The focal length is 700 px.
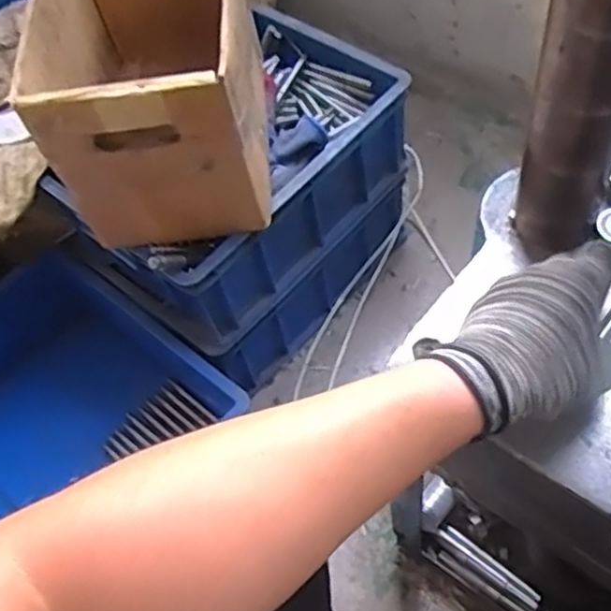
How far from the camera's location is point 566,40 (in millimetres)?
402

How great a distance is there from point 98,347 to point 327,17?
76.6cm

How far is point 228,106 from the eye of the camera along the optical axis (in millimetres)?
660

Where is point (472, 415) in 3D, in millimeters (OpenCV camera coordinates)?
(92, 61, 373)

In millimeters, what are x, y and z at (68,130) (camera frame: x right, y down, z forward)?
(-207, -153, 665)

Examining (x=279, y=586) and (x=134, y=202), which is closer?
(x=279, y=586)

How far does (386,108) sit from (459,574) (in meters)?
0.572

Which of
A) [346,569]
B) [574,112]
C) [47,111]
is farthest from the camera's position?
[346,569]

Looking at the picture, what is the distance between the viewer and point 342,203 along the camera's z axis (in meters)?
0.922

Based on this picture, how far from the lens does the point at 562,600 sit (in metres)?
0.732

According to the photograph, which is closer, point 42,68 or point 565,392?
point 565,392

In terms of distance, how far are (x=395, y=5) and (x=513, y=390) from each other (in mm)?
1054

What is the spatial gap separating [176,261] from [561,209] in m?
0.417

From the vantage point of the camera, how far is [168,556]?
323 millimetres

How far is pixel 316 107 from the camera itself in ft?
3.132

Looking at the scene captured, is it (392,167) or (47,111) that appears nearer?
(47,111)

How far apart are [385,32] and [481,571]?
96.8 centimetres

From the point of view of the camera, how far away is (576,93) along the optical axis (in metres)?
0.423

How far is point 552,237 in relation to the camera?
1.720 feet

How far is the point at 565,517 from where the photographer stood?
0.733 metres

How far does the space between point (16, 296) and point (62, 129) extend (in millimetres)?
378

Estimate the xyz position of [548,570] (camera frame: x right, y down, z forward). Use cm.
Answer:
(27.2, 29.6, 74.4)

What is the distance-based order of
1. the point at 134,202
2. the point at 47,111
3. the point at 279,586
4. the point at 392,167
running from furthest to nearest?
the point at 392,167 → the point at 134,202 → the point at 47,111 → the point at 279,586
